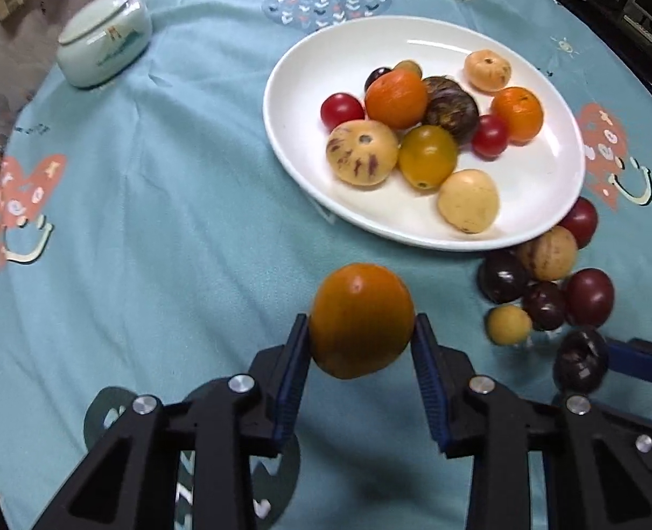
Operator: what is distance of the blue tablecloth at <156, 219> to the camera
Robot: 21.7 cm
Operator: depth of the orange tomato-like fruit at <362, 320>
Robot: 10.3 cm
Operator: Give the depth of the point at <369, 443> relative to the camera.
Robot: 16.4 cm
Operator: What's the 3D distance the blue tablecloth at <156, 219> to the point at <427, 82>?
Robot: 23.2 cm
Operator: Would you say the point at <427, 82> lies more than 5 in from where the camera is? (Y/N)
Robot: Y
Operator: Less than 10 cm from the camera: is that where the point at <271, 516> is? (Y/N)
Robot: N
